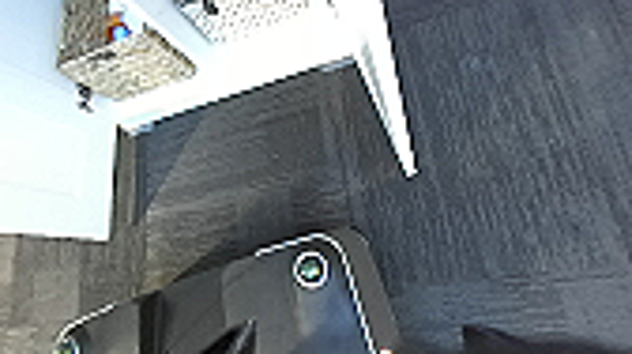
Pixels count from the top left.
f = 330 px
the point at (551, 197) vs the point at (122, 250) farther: The point at (122, 250)
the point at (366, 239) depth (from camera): 30 inches
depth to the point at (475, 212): 28 inches
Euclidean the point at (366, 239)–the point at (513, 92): 18 inches
